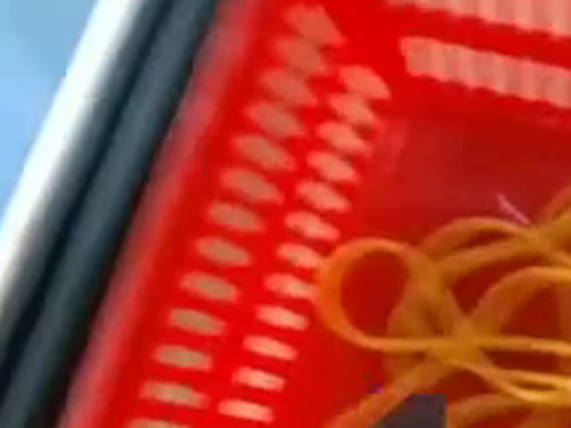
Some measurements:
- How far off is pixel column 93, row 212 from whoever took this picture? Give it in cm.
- 21.4 cm
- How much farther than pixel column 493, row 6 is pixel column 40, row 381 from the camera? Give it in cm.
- 4.0 cm
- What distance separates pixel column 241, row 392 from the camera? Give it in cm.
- 18.2 cm
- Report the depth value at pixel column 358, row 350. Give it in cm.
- 18.9 cm
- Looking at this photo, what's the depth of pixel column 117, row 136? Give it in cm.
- 22.0 cm
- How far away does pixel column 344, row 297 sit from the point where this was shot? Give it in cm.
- 19.4 cm
